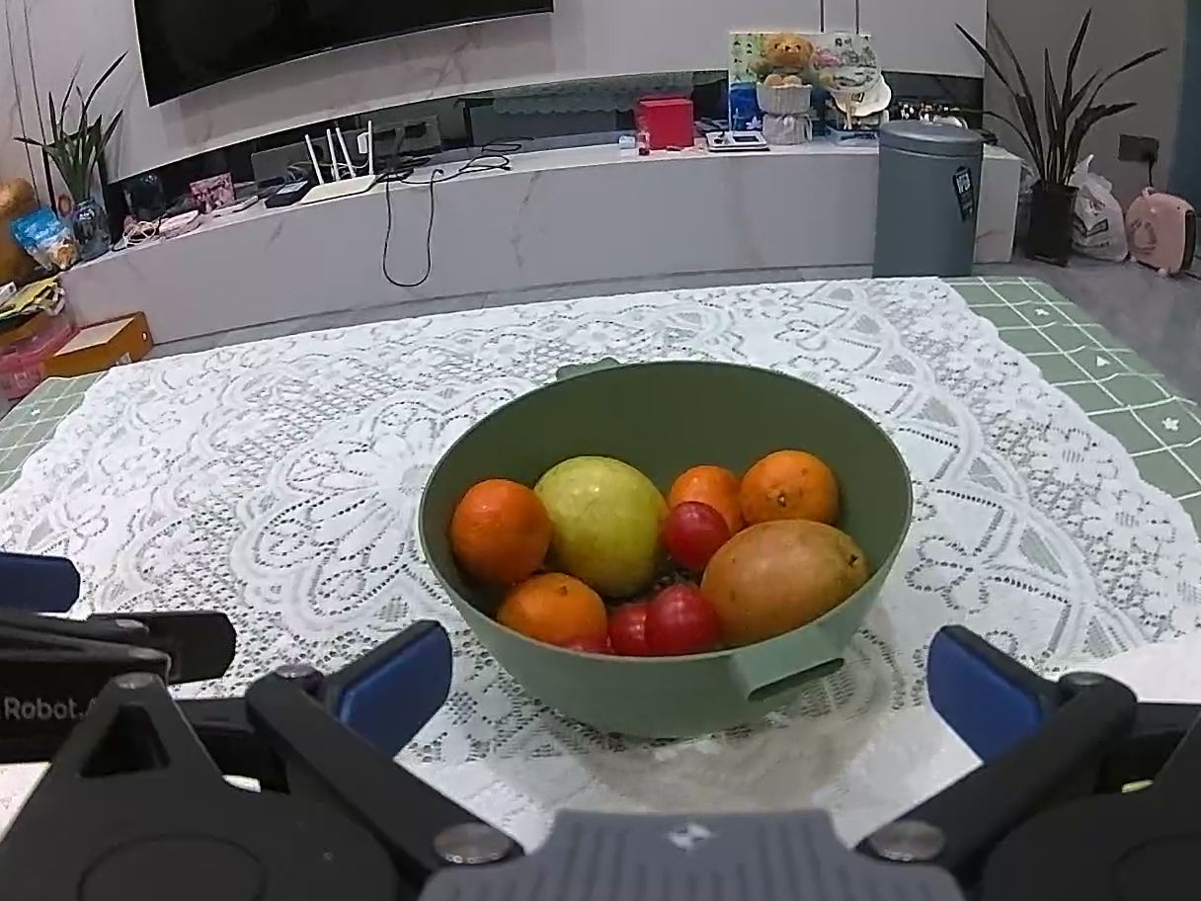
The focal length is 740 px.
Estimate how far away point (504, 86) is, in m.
1.764
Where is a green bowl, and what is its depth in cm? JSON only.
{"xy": [667, 419], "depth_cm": 37.8}
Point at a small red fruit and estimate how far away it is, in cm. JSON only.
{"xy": [694, 531], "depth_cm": 32.4}
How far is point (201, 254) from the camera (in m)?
1.649
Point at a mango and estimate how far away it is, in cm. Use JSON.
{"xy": [777, 575], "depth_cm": 27.9}
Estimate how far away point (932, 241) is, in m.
1.607
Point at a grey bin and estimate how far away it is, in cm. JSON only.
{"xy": [930, 165], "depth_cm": 150.0}
